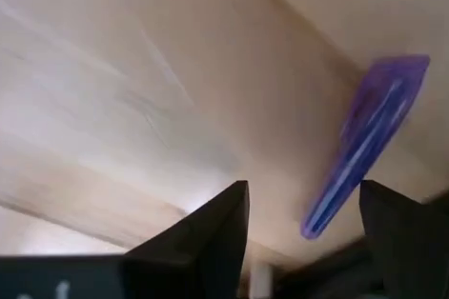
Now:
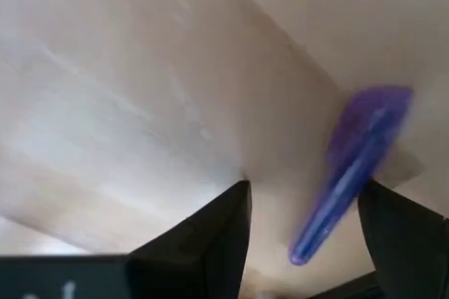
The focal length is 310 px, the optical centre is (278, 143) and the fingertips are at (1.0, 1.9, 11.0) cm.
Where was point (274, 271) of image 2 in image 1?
[277, 245]
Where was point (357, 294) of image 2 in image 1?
[349, 258]
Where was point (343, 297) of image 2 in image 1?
[335, 263]
